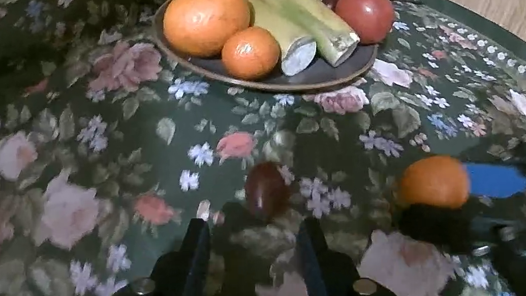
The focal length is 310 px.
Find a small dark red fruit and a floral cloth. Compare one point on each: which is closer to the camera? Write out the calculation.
Small dark red fruit: pixel (266, 186), depth ≈ 14.6 cm
Floral cloth: pixel (61, 145), depth ≈ 17.0 cm
Depths: 14.6 < 17.0
Closer to the camera: small dark red fruit
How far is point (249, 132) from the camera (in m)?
0.190
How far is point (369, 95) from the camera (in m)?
0.222
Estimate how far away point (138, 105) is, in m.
0.199
